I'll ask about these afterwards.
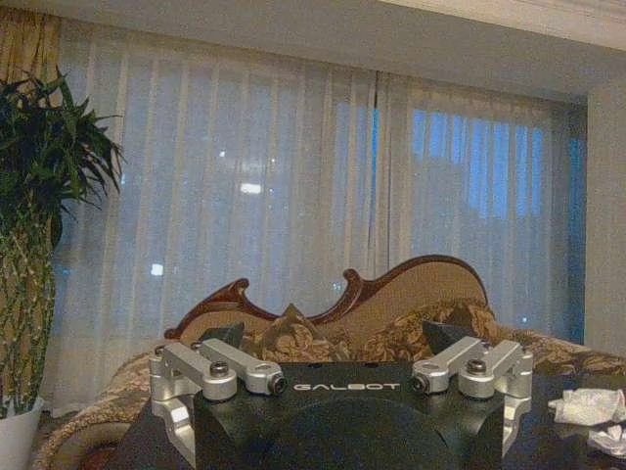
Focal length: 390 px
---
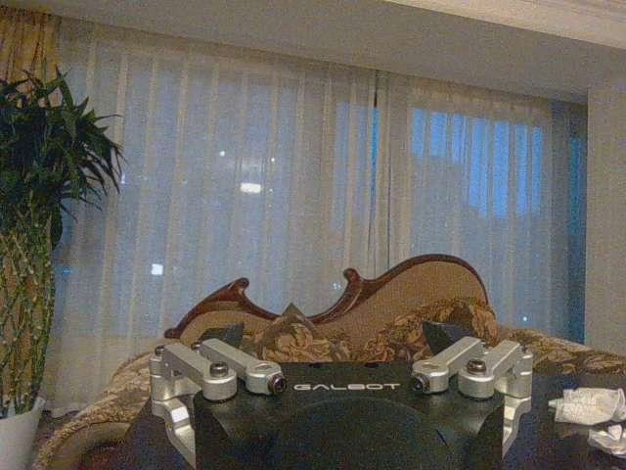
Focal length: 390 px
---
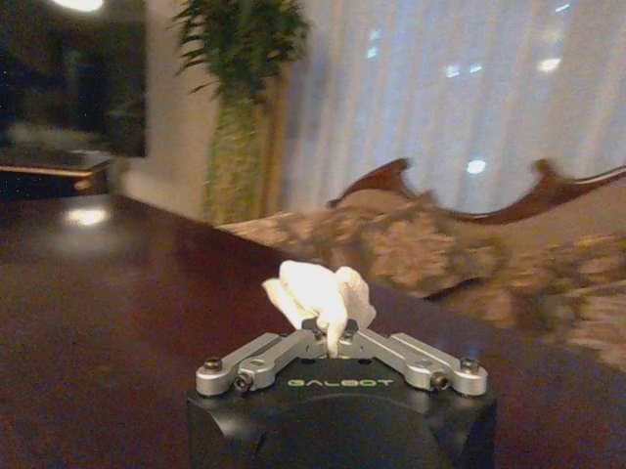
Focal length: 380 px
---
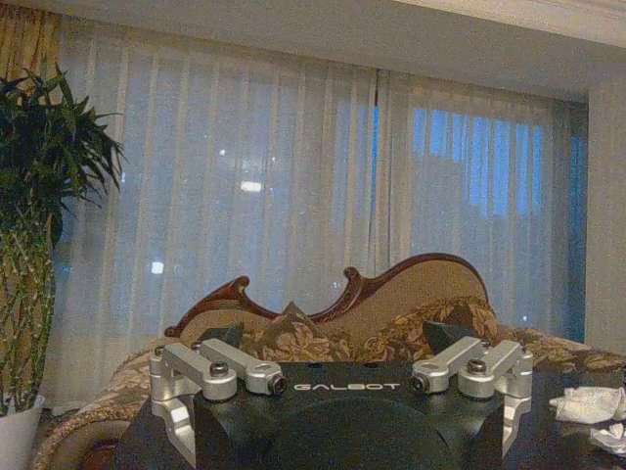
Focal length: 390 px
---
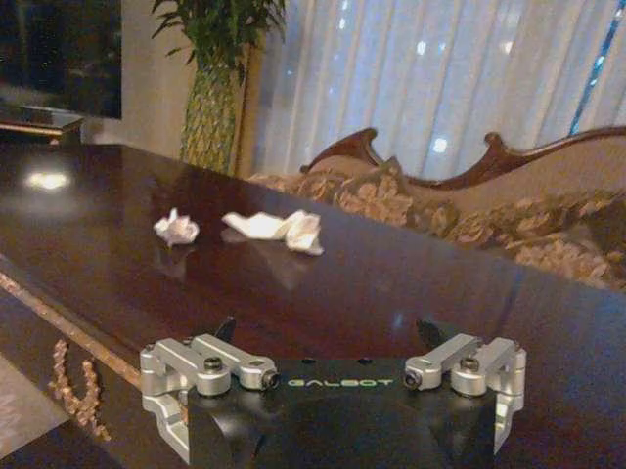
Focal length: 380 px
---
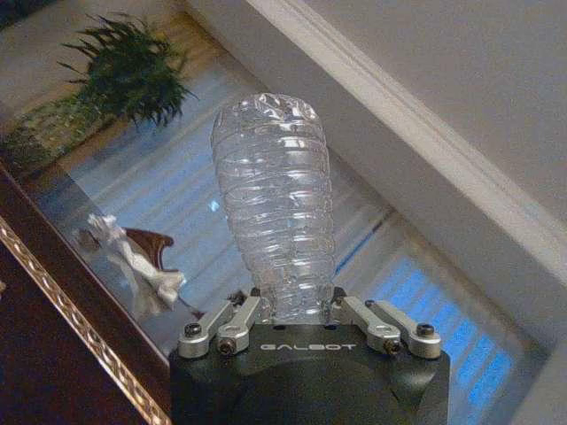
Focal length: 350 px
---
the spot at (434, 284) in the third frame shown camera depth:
1.3 m.
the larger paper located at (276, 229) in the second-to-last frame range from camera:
0.4 m.
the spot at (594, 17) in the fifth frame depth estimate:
1.9 m.
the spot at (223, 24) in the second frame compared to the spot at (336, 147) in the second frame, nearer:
The spot at (223, 24) in the second frame.
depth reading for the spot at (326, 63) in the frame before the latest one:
2.6 m.
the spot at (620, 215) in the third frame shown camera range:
1.3 m.
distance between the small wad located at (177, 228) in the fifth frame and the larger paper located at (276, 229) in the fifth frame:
0.1 m.
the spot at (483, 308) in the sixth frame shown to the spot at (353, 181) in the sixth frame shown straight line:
1.3 m.
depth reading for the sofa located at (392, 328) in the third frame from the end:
1.8 m.
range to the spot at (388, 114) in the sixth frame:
2.0 m.
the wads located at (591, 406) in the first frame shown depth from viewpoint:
0.6 m.
